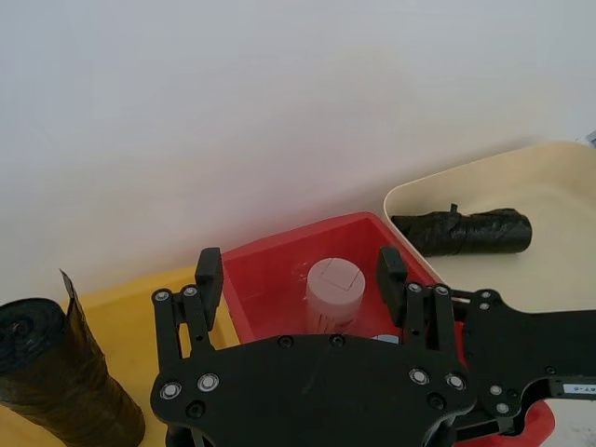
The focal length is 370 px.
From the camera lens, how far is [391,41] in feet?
1.12

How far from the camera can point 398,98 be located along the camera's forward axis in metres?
0.39

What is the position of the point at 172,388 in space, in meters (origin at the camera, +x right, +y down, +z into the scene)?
(-0.034, 0.044, 0.099)

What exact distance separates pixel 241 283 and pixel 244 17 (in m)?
0.24

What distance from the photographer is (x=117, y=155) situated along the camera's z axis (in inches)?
11.91

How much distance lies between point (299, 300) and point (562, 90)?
0.47m

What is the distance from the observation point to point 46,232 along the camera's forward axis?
317mm

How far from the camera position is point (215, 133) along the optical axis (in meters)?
0.33

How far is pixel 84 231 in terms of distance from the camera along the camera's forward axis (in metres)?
0.33

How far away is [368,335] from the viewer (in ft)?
1.23

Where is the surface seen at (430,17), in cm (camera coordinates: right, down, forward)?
(12.5, -19.9, 34.4)

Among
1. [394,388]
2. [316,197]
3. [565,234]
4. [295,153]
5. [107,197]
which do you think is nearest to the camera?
[394,388]

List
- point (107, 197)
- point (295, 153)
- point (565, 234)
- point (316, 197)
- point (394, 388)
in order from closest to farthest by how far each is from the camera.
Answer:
point (394, 388) < point (107, 197) < point (295, 153) < point (316, 197) < point (565, 234)

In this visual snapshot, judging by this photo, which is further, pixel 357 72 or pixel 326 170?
pixel 326 170

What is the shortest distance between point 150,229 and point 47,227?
85mm

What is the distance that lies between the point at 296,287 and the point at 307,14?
0.891 feet

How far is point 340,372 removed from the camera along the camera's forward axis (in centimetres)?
10.1

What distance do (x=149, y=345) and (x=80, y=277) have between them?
0.313 feet

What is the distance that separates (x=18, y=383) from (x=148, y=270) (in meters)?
0.22

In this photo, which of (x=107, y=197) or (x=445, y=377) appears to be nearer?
(x=445, y=377)

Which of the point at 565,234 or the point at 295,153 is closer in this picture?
the point at 295,153

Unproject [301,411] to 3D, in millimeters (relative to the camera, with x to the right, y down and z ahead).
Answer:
(1, 46, 92)

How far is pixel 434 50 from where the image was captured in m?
0.37
